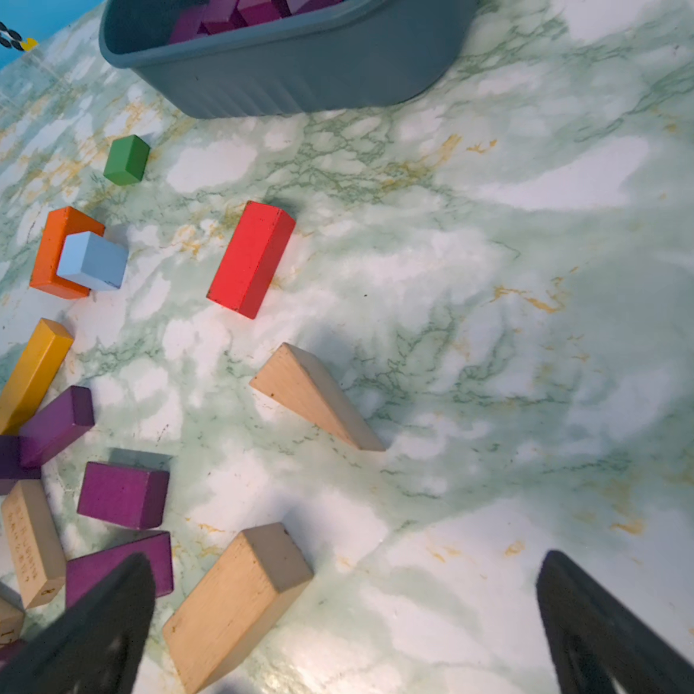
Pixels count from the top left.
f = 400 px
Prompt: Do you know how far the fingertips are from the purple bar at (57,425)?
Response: 25.4 centimetres

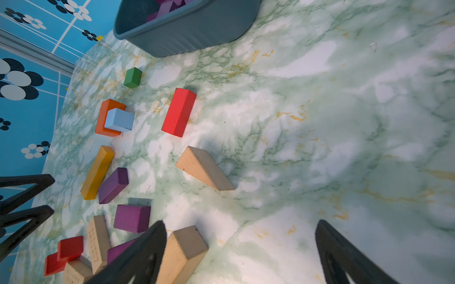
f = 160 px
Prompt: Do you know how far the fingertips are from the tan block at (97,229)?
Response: 27.2 centimetres

